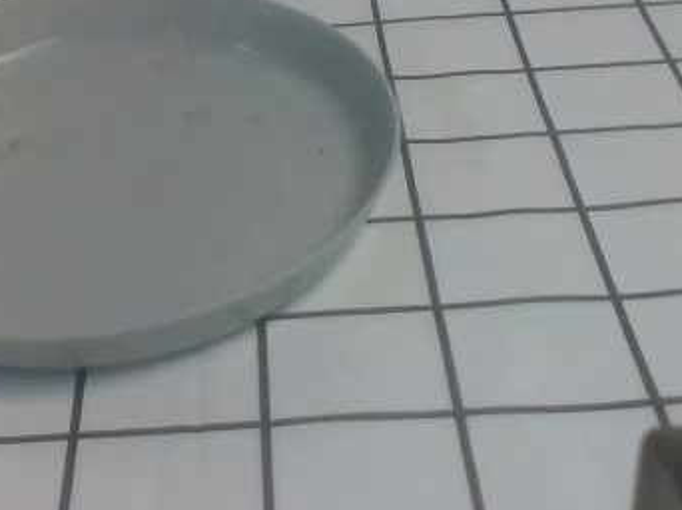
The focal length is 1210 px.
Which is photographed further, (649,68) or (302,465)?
(649,68)

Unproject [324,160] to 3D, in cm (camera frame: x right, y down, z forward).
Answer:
(-0.5, -3.0, 38.8)

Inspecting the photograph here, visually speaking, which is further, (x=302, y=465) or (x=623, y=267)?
(x=623, y=267)

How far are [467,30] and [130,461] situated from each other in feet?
0.771

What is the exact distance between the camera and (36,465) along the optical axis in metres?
0.293

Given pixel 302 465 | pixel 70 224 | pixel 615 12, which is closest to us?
pixel 302 465

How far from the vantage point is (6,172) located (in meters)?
0.387

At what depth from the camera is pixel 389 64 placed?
44.2cm

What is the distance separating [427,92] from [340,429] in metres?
0.164

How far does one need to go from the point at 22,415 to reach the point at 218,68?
17.3 centimetres

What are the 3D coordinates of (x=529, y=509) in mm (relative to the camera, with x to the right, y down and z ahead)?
(43, 59, 280)

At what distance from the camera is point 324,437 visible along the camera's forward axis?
29.8 cm

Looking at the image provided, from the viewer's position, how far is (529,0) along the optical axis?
476 millimetres

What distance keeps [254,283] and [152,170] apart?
0.226 ft

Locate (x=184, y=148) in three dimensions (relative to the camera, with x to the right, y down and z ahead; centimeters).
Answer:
(-5.1, -3.5, 39.6)

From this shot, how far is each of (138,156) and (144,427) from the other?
0.393 ft

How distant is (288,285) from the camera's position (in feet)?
1.073

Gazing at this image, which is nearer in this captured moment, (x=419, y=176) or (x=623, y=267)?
(x=623, y=267)

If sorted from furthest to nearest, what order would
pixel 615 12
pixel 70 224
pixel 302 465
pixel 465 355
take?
1. pixel 615 12
2. pixel 70 224
3. pixel 465 355
4. pixel 302 465

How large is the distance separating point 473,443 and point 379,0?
0.772ft

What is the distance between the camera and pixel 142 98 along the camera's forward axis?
0.421 metres

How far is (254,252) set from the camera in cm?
35.2

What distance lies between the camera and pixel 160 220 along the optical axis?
366 mm
